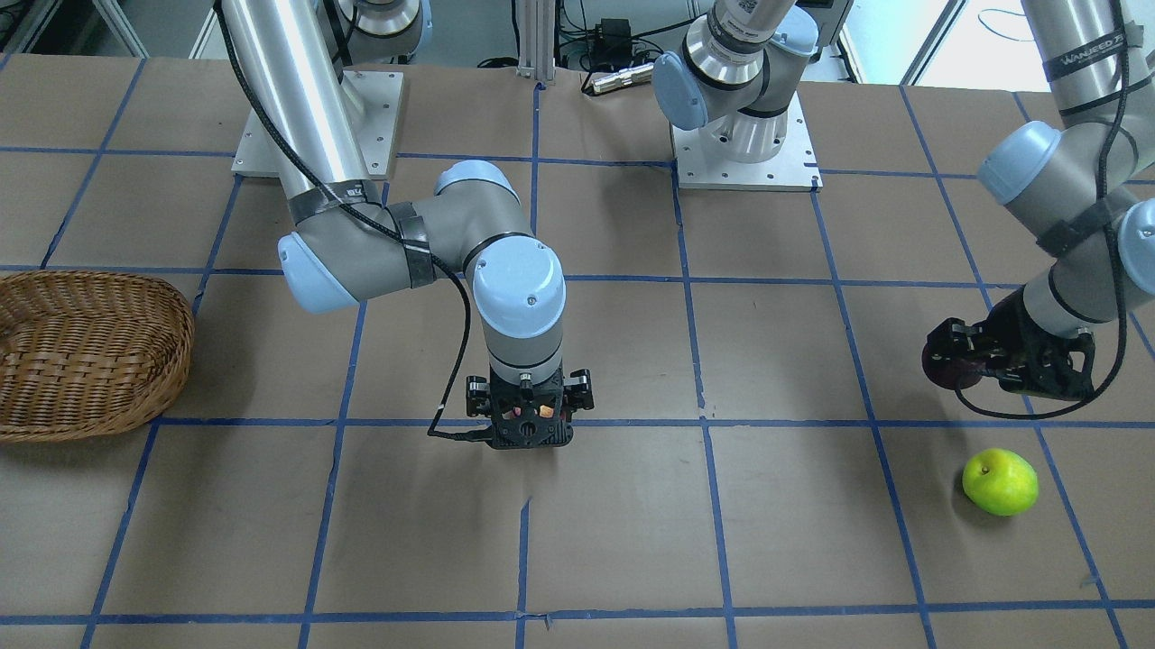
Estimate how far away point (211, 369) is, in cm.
87.1
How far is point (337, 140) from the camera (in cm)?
55.1
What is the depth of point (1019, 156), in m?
0.586
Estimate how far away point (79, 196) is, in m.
1.007
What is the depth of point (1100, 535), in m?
0.813
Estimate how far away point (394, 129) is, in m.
1.102
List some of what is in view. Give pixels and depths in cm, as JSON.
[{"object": "aluminium frame post", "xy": [534, 19], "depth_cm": 109.0}]
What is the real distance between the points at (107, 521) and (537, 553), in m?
0.524
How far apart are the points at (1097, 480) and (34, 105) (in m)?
1.776
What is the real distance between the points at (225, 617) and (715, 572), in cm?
57.3
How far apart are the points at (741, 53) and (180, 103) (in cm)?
97.3
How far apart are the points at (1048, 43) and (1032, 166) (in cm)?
15.6
